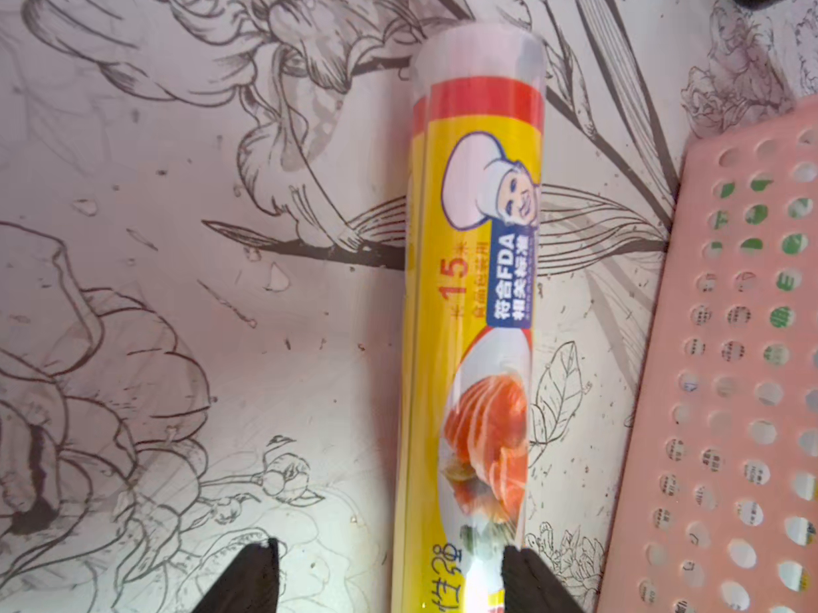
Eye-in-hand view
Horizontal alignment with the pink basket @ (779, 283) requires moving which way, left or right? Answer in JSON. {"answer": "right"}
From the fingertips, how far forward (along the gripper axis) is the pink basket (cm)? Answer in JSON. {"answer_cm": 10.7}
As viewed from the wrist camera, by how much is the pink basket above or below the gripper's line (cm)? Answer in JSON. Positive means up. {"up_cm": 1.8}
